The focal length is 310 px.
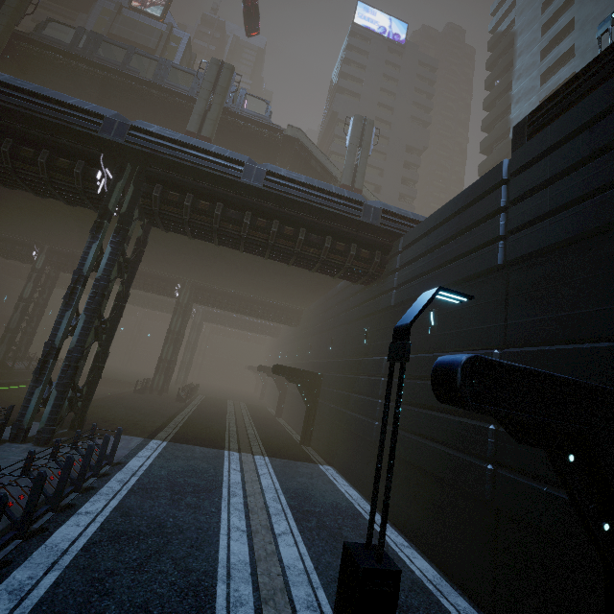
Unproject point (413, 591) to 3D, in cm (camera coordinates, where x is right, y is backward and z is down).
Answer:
(248, -712, 660)

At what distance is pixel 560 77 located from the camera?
85.0 feet

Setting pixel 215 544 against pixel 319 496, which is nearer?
pixel 215 544

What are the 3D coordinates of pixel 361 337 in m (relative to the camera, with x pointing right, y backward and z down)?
(3.08, -17.45, 1.72)

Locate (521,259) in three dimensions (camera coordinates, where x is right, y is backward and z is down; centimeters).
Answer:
(560, -802, -124)

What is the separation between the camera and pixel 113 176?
13.7 meters

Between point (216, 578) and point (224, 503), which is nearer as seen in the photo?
point (216, 578)

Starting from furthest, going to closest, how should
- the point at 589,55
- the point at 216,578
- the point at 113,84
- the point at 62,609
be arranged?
the point at 113,84, the point at 589,55, the point at 216,578, the point at 62,609

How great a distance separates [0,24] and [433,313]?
124 feet

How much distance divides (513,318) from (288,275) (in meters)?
18.3

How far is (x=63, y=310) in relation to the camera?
40.1 ft

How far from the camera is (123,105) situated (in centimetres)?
2962

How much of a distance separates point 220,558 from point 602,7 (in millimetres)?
41561

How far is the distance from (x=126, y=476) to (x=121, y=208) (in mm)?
11649

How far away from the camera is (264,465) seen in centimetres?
1448

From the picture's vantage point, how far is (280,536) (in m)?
8.39

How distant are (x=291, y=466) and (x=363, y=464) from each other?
12.3 feet

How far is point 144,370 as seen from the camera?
61719 mm

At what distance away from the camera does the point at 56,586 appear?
5.23 m

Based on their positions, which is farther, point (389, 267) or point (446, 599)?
point (389, 267)

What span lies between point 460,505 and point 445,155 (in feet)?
280

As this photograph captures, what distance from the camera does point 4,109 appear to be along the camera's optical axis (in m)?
12.0

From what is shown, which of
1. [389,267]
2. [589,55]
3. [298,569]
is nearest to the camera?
[298,569]
